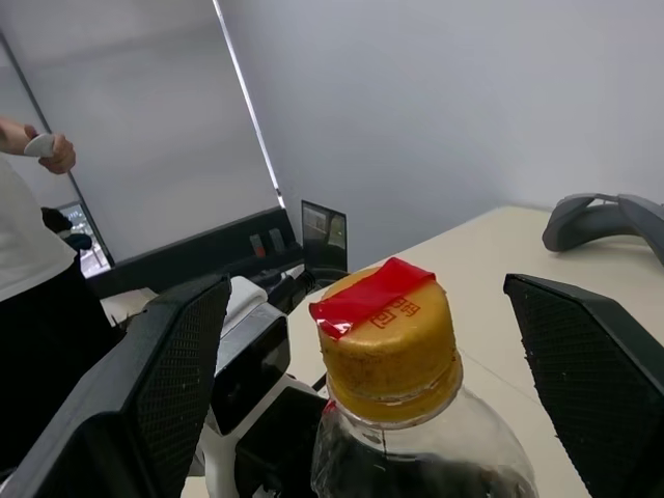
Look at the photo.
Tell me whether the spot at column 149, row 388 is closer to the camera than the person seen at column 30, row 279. Yes
